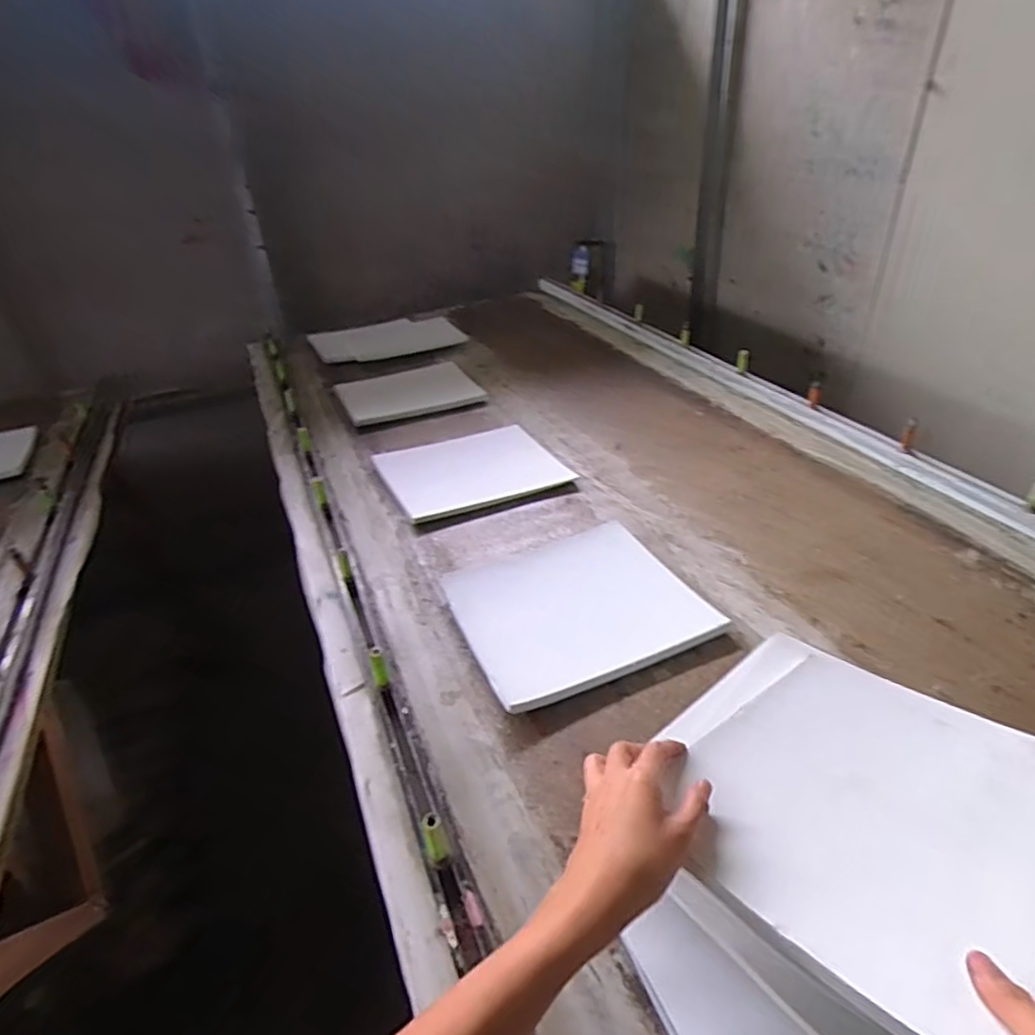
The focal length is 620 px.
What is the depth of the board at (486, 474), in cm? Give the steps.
Edges: (389, 491), (554, 456)
Real size ≈ 28.5 cm
Apparent size = √((554 - 389)² + (491 - 456)²) = 169 px
Depth = focal length · real size / apparent size = 620 · 28.5 / 169 = 104.6 cm
